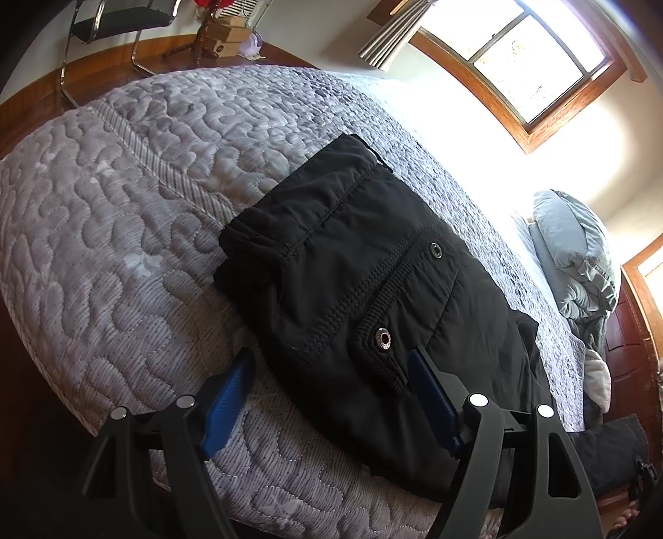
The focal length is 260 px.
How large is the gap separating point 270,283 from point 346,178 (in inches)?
3.48

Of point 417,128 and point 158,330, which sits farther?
point 417,128

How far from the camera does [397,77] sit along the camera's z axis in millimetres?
1438

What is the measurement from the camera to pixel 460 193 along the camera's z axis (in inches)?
22.51

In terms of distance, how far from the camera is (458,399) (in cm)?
7.7

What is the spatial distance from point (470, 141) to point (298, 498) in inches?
86.81

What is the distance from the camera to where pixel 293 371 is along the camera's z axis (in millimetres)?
104

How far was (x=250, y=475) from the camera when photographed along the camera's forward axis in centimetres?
8.9

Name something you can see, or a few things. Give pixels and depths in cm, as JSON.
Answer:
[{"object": "black pants", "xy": [373, 290], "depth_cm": 13.5}, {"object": "grey quilted bedspread", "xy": [123, 232], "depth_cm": 10.6}]

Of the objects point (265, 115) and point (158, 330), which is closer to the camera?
point (158, 330)

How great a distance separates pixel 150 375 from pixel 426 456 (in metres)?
0.146

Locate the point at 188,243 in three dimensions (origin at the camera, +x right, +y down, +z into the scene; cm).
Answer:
(-8.2, -2.2, 12.9)

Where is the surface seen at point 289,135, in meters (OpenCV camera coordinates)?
(-0.041, -0.142, 0.215)

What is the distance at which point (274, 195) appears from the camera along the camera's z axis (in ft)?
0.432

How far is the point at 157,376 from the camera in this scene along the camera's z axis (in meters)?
0.091

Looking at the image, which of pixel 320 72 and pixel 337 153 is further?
pixel 320 72

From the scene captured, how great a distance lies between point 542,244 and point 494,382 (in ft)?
4.273

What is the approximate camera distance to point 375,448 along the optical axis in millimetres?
103
